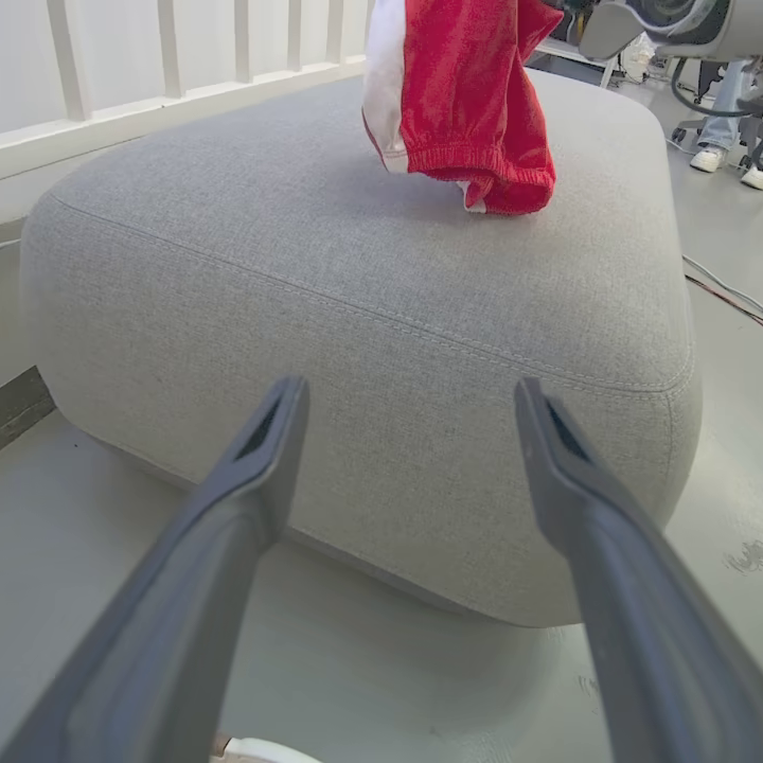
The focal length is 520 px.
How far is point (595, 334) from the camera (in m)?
0.32
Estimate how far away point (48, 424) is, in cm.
59.2
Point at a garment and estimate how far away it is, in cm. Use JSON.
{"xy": [453, 118], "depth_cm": 33.0}
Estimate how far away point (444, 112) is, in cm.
32.8
